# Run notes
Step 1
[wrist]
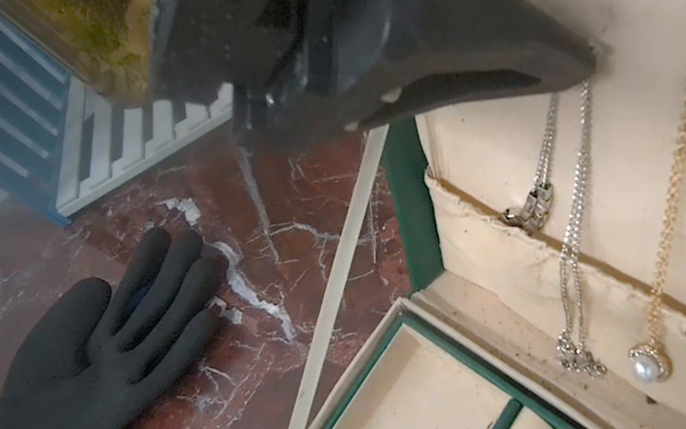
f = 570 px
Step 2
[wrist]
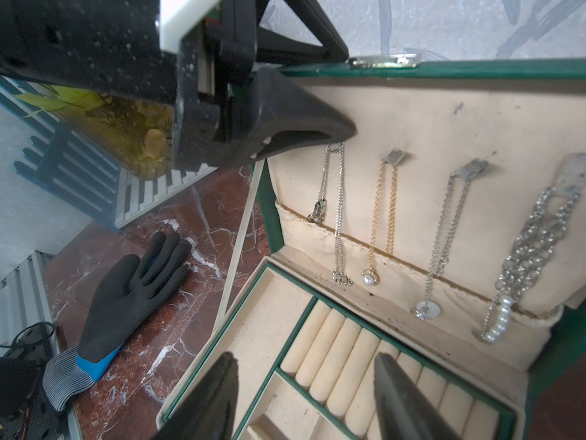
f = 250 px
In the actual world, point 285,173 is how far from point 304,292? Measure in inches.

4.3

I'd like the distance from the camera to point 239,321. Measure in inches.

9.9

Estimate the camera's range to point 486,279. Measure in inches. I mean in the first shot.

9.7

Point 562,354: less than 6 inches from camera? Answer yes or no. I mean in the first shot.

no

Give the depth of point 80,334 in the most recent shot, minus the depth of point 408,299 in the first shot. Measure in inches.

5.1

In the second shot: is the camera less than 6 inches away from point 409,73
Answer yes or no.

yes

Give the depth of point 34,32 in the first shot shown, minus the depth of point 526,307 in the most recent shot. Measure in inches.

14.9

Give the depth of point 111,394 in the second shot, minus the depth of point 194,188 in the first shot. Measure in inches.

-6.7

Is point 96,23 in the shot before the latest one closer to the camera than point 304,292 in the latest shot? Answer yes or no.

no

